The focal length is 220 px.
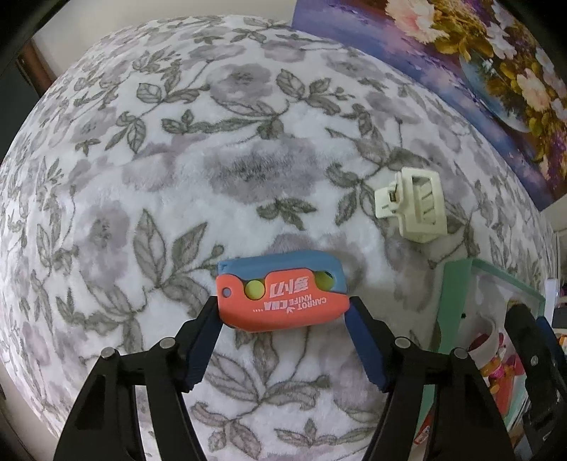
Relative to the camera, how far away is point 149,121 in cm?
14.3

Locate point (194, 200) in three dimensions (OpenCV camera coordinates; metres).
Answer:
(-0.059, -0.029, 0.134)

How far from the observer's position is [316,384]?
0.121 m

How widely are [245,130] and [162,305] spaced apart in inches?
5.40

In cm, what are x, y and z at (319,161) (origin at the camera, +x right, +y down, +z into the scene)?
(2.6, -5.8, 14.4)

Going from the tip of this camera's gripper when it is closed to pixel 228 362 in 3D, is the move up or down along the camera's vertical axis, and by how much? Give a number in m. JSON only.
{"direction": "down", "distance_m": 0.039}

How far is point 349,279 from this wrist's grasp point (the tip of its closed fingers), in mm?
46

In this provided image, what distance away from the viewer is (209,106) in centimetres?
15.1

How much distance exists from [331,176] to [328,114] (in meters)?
0.064

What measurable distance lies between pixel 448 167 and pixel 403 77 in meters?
0.143

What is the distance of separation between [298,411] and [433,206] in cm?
16.8

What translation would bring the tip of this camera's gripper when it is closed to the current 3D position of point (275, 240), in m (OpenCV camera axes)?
(-0.004, -0.037, 0.005)

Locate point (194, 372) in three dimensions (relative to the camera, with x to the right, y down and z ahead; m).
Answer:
(-0.034, 0.050, 0.069)

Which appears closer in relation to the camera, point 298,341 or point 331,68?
point 298,341

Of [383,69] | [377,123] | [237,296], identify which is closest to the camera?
[237,296]

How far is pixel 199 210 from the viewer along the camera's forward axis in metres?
0.134

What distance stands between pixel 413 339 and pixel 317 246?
104 mm

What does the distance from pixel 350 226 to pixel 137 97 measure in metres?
0.238

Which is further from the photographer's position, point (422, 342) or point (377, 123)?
point (377, 123)

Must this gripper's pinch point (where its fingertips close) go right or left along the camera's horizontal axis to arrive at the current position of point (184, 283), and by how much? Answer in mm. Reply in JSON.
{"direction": "left", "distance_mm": 61}

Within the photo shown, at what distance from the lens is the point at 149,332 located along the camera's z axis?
0.115 m

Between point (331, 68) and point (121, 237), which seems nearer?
point (121, 237)

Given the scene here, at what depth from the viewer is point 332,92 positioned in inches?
6.55

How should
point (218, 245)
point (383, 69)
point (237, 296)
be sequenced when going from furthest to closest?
point (383, 69) > point (218, 245) > point (237, 296)

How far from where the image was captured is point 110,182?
12.1 cm

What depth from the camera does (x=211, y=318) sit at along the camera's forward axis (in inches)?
3.78

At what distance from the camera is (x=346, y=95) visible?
16.7cm
